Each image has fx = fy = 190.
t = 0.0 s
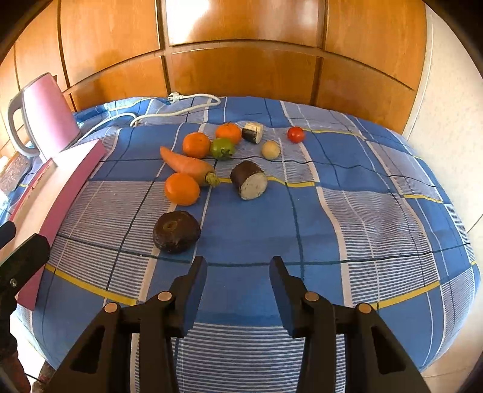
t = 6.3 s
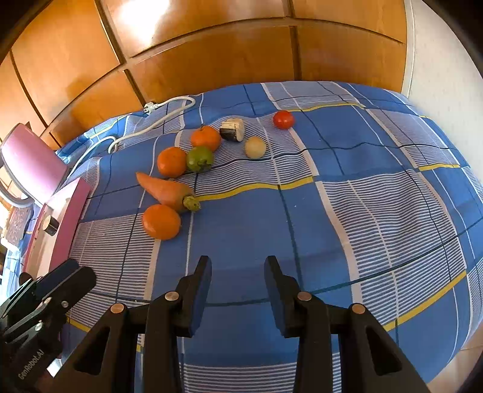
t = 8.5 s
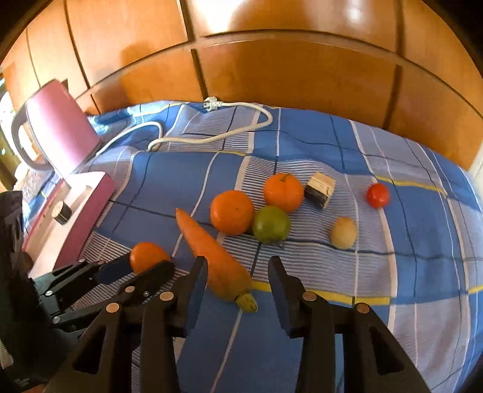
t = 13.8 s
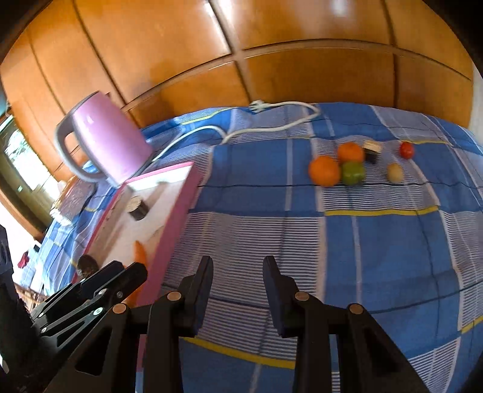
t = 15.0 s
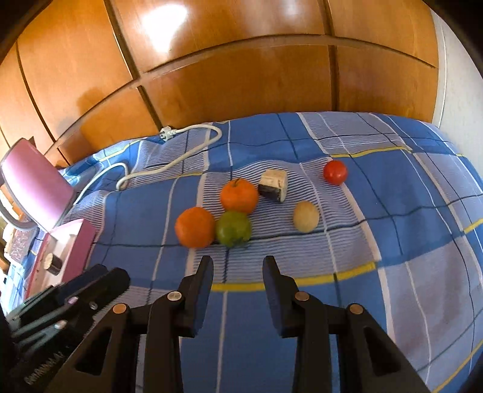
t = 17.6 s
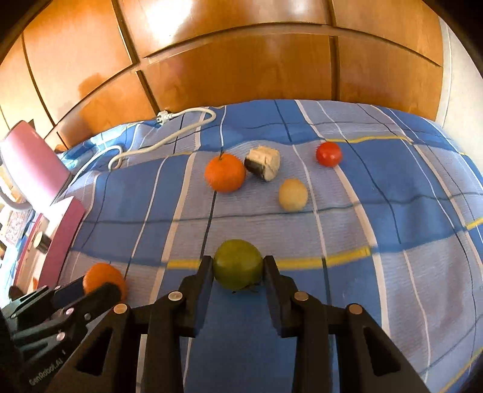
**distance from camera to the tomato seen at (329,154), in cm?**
16.6 centimeters

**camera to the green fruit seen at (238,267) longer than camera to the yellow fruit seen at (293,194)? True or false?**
false

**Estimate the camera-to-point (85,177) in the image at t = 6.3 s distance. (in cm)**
27.2 centimeters

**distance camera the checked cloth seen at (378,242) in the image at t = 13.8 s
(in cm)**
14.6 centimeters

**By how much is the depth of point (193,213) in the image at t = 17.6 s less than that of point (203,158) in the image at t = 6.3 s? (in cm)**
2.8 centimeters

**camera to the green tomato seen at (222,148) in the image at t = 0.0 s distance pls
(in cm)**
23.2 centimeters

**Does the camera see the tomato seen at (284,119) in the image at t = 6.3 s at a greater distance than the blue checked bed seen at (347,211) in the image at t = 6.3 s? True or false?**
true

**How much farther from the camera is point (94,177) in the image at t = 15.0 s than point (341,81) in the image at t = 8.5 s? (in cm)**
10.0 centimeters

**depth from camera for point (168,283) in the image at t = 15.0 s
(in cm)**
16.0 centimeters

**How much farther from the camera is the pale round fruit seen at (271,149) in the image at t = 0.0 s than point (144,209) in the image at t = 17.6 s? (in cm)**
4.9 centimeters

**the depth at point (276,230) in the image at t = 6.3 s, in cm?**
15.5 centimeters

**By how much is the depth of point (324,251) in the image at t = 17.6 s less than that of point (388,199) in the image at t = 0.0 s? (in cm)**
7.7 centimeters

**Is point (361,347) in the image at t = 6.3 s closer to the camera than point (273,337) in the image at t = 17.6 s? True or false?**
true

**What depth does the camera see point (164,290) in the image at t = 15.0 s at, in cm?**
15.6 centimeters

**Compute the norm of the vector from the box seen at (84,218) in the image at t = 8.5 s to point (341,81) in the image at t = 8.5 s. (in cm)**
45.5 centimeters

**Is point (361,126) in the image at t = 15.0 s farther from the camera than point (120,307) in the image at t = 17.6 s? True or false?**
true

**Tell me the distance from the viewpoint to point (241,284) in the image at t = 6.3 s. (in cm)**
13.4 centimeters

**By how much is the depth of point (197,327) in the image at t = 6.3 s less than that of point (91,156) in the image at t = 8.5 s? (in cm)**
24.4 centimeters

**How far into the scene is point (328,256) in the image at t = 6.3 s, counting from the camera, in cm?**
12.9 centimeters

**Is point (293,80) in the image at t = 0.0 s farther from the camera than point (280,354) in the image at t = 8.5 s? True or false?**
true

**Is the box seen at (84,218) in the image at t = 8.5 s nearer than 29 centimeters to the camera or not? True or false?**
true

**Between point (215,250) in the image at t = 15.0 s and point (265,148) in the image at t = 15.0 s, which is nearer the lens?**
point (215,250) in the image at t = 15.0 s

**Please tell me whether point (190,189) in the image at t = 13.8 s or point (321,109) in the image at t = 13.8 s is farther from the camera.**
point (321,109) in the image at t = 13.8 s

